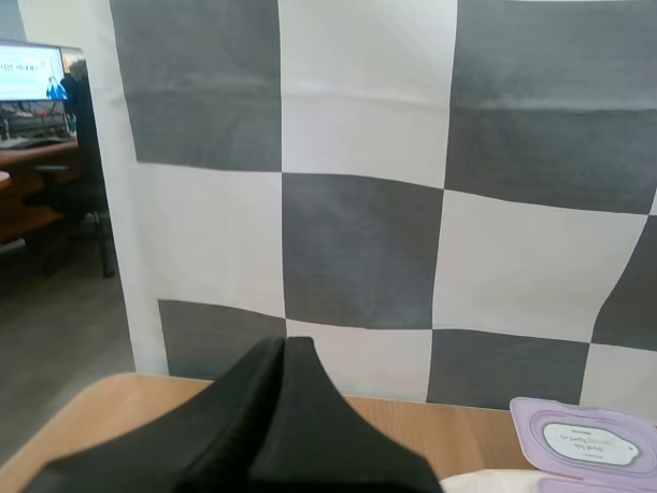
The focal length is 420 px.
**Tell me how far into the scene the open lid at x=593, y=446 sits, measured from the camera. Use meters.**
0.310 meters

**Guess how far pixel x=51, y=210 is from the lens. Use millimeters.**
2182 millimeters

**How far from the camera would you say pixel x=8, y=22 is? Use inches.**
101.7 inches

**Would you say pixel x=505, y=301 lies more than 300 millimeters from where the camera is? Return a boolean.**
True

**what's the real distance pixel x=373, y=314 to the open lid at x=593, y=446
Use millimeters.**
213 millimeters

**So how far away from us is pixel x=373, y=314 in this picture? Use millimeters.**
438 millimeters

